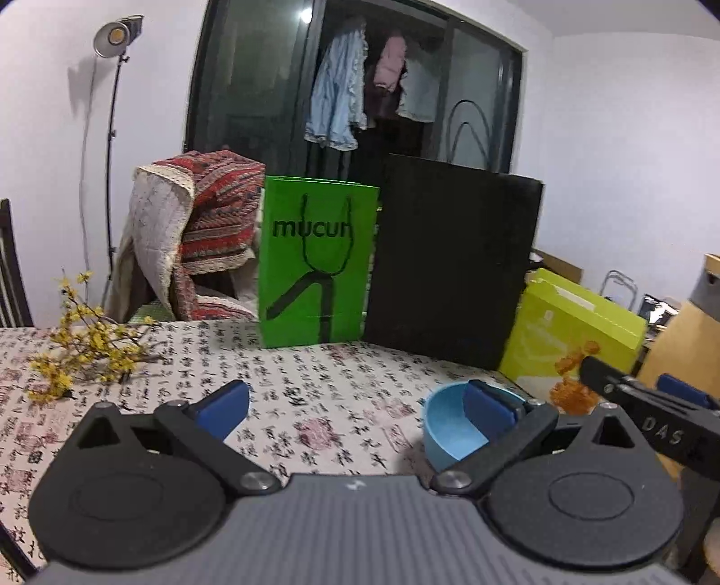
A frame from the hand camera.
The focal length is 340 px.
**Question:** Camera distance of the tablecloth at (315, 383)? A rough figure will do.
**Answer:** About 492mm

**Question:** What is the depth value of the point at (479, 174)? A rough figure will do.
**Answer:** About 486mm

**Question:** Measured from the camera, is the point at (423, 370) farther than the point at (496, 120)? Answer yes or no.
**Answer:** No

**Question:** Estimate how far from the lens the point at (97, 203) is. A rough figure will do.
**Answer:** About 1286mm

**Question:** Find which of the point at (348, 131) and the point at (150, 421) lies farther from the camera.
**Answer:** The point at (348, 131)

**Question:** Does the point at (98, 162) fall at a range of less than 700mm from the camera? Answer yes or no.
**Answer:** No

